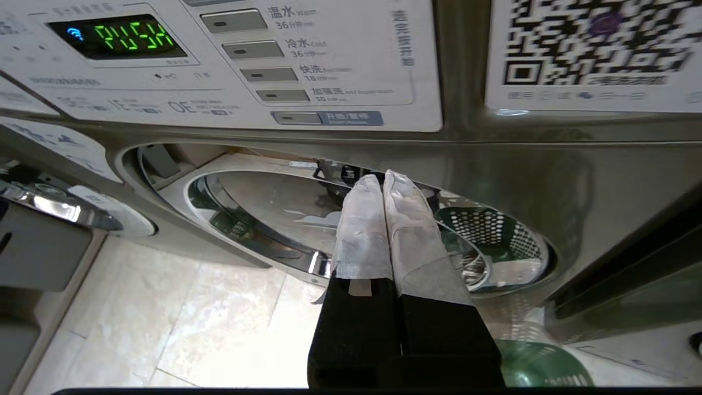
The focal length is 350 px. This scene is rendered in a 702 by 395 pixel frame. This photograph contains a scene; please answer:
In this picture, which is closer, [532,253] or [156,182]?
[532,253]

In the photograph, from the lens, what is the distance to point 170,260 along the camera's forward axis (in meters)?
1.30

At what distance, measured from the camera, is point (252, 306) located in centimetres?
113.2

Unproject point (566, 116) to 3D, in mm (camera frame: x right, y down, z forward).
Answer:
(94, -35, 153)

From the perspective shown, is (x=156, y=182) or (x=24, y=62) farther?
(x=156, y=182)

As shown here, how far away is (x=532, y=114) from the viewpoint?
15.6 centimetres

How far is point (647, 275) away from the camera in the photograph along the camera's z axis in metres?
0.37

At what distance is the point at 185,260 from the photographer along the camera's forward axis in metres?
1.28

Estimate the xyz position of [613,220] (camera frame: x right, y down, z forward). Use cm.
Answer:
(18.1, 1.7, 24.0)

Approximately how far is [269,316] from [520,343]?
0.74 m

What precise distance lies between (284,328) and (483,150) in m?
1.02

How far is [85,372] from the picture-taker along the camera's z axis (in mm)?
1201

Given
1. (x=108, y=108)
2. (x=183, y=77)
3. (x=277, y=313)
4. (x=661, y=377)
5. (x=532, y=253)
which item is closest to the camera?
(x=183, y=77)

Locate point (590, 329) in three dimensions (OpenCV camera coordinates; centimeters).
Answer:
(43.0, 23.9, 62.1)

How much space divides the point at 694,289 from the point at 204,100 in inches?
17.05

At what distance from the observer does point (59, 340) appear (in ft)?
4.23

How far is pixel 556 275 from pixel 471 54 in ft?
1.18

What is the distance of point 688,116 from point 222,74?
200 millimetres

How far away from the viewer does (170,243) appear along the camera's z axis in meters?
1.03

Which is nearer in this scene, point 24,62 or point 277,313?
point 24,62

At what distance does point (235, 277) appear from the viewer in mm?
1192

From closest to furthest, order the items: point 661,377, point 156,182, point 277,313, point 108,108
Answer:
point 108,108 → point 156,182 → point 661,377 → point 277,313

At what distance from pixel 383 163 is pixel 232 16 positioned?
119mm
